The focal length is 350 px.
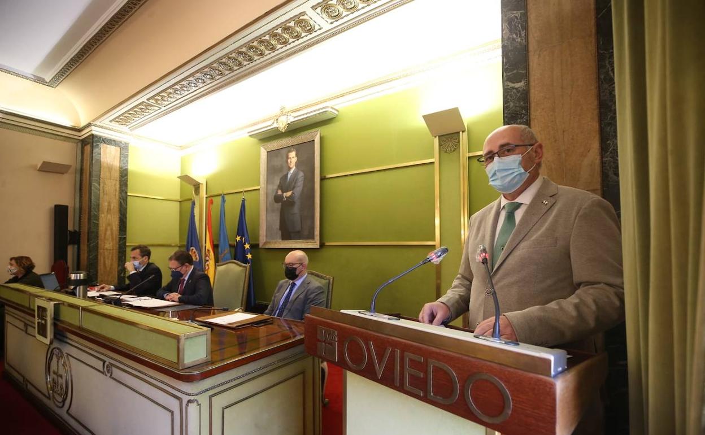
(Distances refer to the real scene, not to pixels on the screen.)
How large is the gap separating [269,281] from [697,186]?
493 cm

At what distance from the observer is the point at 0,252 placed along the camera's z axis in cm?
508

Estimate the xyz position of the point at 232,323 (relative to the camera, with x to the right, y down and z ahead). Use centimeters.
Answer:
(-76, 68, 220)

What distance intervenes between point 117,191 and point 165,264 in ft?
4.98

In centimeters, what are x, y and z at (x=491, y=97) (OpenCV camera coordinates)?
(136, -118, 339)

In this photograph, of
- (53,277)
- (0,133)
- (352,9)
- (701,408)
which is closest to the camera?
(701,408)

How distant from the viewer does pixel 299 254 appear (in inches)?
124

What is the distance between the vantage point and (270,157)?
513cm

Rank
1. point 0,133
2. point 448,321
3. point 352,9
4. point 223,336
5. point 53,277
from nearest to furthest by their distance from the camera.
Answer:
point 448,321
point 223,336
point 352,9
point 53,277
point 0,133

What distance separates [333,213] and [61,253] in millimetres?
4558

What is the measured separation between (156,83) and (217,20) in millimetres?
1560

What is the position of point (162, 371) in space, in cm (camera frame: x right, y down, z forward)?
(-81, 66, 147)

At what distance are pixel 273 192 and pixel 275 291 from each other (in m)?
2.03

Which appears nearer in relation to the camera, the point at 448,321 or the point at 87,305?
the point at 448,321

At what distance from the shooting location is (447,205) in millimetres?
3414

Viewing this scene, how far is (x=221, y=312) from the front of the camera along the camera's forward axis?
2.70m

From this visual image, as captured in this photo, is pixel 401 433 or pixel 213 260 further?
pixel 213 260

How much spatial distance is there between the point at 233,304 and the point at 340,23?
3081mm

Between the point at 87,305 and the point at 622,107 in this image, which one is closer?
the point at 622,107

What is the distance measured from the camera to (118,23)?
3.74 meters

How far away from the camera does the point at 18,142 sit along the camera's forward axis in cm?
531

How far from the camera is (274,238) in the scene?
4965mm

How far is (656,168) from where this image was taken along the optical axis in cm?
71
